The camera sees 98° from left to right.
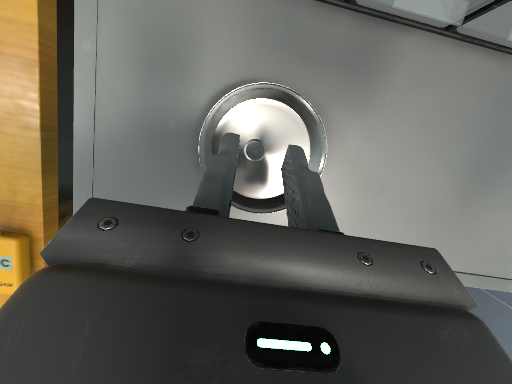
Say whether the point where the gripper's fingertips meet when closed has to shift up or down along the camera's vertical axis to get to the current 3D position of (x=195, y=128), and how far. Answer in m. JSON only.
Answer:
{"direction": "up", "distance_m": 0.033}

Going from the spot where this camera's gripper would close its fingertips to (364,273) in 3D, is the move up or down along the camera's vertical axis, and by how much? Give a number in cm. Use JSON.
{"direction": "down", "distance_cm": 4.9}

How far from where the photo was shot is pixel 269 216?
0.238m

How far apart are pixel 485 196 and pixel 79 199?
43.1cm

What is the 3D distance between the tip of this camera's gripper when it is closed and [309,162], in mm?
79

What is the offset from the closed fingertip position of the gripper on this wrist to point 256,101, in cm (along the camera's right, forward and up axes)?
(-0.3, 4.8, 5.4)

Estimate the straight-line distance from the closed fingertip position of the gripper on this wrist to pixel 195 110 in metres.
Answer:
0.096

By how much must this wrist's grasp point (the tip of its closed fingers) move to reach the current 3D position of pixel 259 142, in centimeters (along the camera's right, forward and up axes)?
(0.0, 5.7, 1.9)

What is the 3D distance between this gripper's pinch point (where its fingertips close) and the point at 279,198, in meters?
0.076

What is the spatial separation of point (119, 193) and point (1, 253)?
0.213 m

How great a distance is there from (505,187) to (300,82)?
260mm

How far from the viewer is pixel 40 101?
0.268 m

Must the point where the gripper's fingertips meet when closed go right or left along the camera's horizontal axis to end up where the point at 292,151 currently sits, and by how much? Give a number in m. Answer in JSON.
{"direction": "right", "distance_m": 0.019}

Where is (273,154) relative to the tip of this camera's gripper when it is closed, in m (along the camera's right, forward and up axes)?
(0.013, 0.060, 0.009)

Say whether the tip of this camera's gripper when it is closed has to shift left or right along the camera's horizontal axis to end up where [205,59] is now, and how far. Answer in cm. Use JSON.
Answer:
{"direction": "left", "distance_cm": 4.8}

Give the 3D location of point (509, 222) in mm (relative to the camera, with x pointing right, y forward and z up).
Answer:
(297, 263, -36)

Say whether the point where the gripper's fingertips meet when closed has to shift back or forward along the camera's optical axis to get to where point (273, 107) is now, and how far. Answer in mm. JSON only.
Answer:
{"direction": "forward", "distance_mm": 50}

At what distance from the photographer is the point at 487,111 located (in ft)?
0.751

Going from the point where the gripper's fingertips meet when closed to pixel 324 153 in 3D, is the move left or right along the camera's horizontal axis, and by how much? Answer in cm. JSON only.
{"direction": "right", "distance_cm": 5.6}

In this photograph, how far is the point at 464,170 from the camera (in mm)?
243
